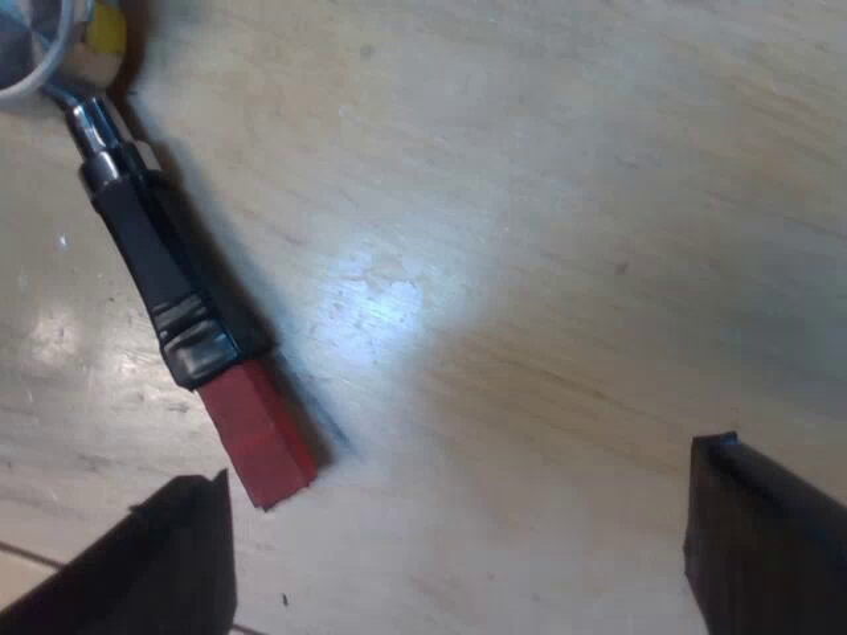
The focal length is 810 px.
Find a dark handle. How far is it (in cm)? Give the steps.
Pixel: (204, 340)
Edges: (121, 177), (226, 368)
Size in pixels = √((226 − 121)² + (368 − 177)²) = 218 px
Real size ≈ 7.2 cm
Depth = focal length × real size / size in pixels = 810 × 7.2 / 218 = 26.8 cm
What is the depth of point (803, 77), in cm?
27.1
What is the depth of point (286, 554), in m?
0.30
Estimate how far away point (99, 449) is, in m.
0.30
